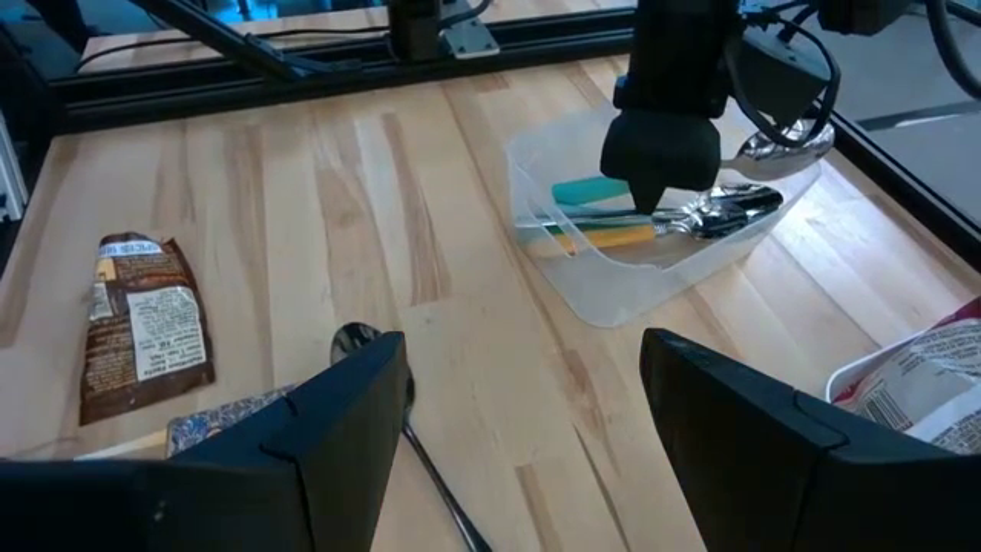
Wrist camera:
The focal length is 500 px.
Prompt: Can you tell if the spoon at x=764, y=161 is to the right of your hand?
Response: Yes.

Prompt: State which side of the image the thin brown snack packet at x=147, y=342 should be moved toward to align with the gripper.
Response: right

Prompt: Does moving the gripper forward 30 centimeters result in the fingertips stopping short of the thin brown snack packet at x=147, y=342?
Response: No.

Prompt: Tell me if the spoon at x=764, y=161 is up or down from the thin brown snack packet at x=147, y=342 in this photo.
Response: up

